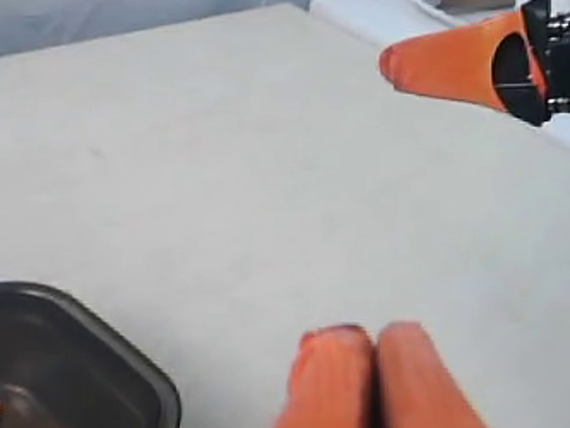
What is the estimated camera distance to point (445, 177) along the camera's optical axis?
0.79 m

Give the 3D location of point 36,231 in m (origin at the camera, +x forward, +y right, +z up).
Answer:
(0.617, -0.173, -0.012)

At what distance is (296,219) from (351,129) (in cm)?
17.5

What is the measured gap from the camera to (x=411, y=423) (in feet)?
0.29

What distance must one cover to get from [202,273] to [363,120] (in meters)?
0.30

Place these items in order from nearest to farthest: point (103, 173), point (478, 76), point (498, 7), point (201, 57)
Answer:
point (478, 76) → point (103, 173) → point (201, 57) → point (498, 7)

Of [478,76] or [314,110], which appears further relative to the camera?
[314,110]

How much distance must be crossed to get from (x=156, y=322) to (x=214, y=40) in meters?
0.44

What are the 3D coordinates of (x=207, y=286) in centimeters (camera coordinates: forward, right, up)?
(60.4, -5.4, -5.1)

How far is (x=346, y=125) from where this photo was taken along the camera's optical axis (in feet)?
2.73

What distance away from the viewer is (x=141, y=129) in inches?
29.52

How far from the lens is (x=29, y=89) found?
2.510 feet

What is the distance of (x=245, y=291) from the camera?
0.61 meters

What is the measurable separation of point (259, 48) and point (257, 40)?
2.4 centimetres

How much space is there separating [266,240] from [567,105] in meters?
0.34

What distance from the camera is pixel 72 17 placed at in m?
0.88

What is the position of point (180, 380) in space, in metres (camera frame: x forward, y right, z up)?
(0.533, -0.063, -0.102)

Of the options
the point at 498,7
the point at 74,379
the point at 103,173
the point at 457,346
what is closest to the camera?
the point at 74,379

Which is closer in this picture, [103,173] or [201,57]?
[103,173]

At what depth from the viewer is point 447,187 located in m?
0.77

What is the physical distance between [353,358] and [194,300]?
0.49 meters

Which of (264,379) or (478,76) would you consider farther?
(264,379)

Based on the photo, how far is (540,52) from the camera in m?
0.36
